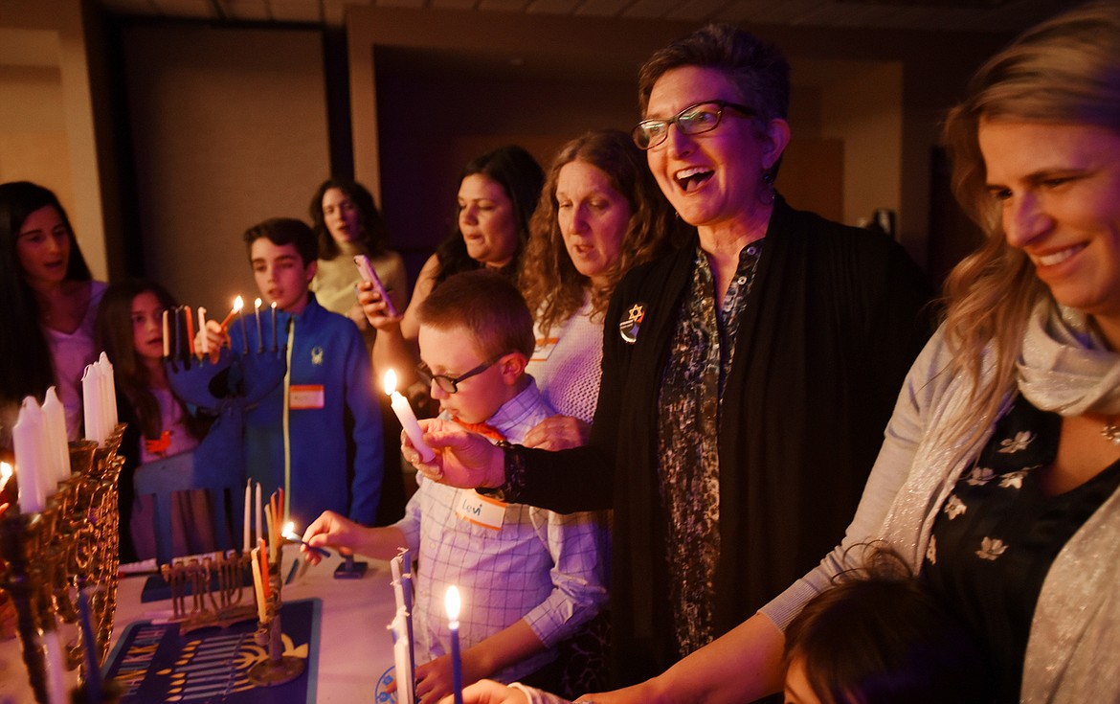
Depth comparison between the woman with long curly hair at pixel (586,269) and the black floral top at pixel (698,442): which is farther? woman with long curly hair
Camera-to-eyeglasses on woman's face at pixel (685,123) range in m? 1.061
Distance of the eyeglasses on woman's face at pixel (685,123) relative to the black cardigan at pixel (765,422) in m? 0.350
